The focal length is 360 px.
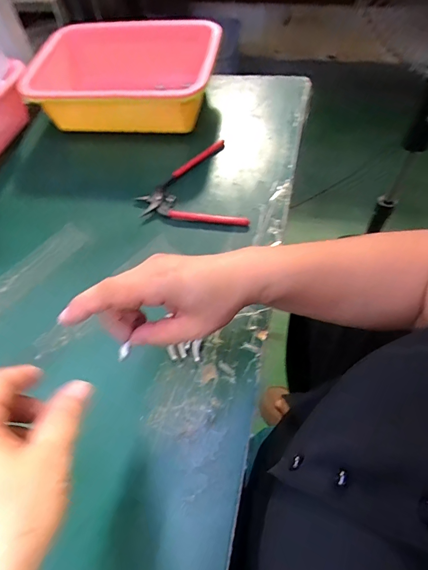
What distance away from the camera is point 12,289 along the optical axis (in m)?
0.410

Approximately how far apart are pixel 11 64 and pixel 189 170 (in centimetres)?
30.0

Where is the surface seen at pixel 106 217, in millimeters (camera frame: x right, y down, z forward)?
(-136, -86, 455)

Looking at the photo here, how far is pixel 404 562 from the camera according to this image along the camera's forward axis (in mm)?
144

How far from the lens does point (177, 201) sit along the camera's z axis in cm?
46.7

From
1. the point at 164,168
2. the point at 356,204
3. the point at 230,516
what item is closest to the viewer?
the point at 230,516

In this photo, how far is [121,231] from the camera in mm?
446

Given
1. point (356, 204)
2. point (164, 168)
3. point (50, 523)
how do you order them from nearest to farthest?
1. point (50, 523)
2. point (164, 168)
3. point (356, 204)

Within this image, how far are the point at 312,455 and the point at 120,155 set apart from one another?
1.482ft

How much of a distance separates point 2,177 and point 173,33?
0.325 m

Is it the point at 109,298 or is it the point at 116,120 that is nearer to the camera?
the point at 109,298

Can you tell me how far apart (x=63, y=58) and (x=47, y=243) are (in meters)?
0.290

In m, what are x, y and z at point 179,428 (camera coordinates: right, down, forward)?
(-0.032, 0.131, 0.318)

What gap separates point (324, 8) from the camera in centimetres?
143.0

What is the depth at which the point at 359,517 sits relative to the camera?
0.550 ft

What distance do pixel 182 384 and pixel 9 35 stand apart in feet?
1.853

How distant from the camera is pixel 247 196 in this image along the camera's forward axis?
1.520 ft

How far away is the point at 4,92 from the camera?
49.4 cm

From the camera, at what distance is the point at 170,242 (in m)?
0.437

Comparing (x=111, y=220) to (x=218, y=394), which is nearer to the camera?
(x=218, y=394)

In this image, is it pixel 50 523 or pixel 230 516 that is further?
pixel 230 516

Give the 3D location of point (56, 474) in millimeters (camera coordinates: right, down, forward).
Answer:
(-76, 91, 165)

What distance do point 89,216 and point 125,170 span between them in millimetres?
87
